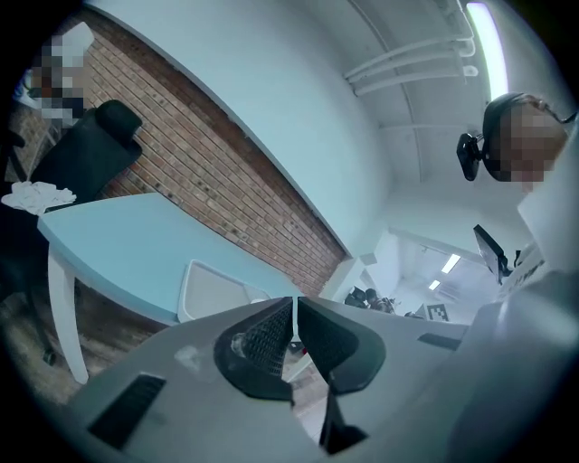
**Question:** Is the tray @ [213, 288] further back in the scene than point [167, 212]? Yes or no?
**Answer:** No

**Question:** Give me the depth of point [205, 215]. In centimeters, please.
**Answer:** Approx. 87.1 centimetres

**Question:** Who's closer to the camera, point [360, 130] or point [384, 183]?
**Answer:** Point [360, 130]

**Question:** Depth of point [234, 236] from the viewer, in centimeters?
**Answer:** Approx. 102.9 centimetres

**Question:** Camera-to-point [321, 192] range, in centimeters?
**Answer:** Approx. 122.2 centimetres

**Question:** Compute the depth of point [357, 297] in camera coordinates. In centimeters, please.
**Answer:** Approx. 201.6 centimetres

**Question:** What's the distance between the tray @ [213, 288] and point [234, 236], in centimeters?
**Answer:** Approx. 74.4 centimetres

